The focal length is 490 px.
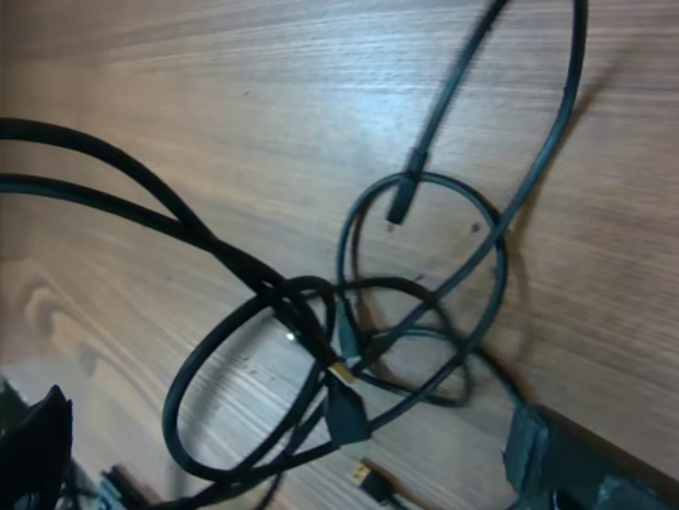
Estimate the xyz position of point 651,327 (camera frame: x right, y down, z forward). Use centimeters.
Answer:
(14.3, 3.4, 23.7)

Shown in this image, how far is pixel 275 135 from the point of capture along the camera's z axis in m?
0.36

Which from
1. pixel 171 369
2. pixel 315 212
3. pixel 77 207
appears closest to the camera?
pixel 315 212

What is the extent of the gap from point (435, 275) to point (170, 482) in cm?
37.4

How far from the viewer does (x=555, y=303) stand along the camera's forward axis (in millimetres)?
261

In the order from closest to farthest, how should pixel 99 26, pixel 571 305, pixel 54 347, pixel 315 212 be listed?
pixel 571 305 → pixel 315 212 → pixel 99 26 → pixel 54 347

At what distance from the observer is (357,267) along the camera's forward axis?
13.00 inches

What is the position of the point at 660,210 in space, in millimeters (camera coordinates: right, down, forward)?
(144, -20, 231)

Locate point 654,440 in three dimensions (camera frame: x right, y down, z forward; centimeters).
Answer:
(14.6, 8.6, 24.0)

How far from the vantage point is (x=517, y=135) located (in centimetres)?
26.4

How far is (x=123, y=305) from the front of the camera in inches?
20.35

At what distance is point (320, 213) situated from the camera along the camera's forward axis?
1.134 feet

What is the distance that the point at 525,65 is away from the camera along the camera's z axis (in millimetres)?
259

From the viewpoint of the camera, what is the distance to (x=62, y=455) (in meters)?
0.09

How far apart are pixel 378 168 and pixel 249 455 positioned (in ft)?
0.82

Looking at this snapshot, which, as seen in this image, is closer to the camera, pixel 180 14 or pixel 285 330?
pixel 285 330

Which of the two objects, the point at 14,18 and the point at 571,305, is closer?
the point at 571,305

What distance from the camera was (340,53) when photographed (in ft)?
1.06

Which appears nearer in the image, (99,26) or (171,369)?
(171,369)

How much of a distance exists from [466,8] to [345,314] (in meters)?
0.20

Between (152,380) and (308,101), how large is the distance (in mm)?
333

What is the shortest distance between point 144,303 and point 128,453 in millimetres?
188

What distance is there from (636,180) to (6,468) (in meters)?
0.26
